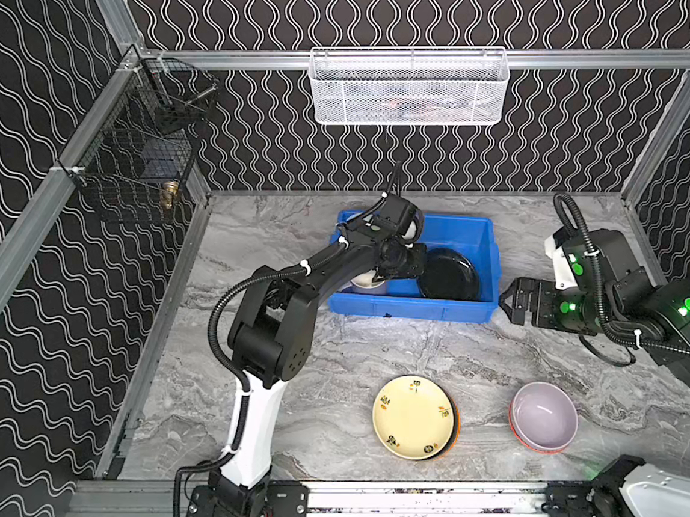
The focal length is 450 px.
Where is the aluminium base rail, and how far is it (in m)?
(298, 511), 0.751 m
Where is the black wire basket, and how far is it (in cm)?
(137, 165), 95.0 cm
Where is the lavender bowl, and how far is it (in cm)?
(543, 416), 83.1 cm
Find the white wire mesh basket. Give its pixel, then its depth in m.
(463, 92), 0.963 m
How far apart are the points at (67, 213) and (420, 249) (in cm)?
62.0
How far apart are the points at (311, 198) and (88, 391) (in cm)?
65.3
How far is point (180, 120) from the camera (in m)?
0.93
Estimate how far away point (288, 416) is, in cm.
85.8
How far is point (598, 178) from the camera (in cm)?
122.6
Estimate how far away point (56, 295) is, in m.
0.73
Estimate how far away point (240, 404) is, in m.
0.60
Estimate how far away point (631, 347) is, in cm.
47.6
